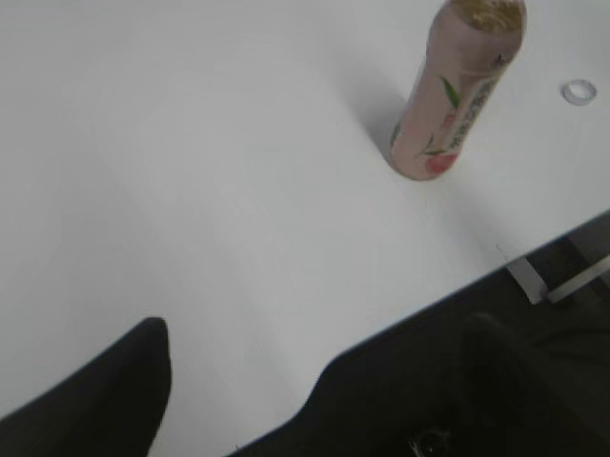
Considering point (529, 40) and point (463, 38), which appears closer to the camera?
point (463, 38)

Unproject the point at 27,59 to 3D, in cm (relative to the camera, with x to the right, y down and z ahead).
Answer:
(-29.2, -16.2, 49.8)

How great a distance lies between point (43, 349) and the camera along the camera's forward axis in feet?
1.17

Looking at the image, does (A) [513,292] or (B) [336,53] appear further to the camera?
(A) [513,292]

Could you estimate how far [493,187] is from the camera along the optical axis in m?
0.45

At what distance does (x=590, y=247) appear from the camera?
113.5 cm

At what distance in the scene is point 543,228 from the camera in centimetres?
42.7

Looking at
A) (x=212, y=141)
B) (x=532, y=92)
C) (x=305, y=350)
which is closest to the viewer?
(x=305, y=350)

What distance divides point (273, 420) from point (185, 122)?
0.29 meters

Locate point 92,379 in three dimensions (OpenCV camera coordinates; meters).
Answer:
(-0.040, 0.031, 0.089)

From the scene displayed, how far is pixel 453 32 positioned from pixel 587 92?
28.5cm

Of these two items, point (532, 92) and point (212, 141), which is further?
point (532, 92)

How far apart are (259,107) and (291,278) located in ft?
0.62

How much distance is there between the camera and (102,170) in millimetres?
435

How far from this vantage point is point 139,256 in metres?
0.40

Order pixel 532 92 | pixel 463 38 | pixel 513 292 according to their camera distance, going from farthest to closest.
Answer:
pixel 513 292, pixel 532 92, pixel 463 38

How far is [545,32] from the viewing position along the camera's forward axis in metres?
0.56

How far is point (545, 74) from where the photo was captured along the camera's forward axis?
0.52 metres

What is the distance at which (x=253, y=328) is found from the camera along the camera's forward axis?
14.58 inches

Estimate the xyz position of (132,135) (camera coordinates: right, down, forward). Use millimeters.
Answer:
(-166, -75, 456)

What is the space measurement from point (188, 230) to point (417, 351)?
2.628ft

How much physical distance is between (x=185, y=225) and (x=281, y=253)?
0.291 feet

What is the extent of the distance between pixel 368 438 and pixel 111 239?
0.78 m
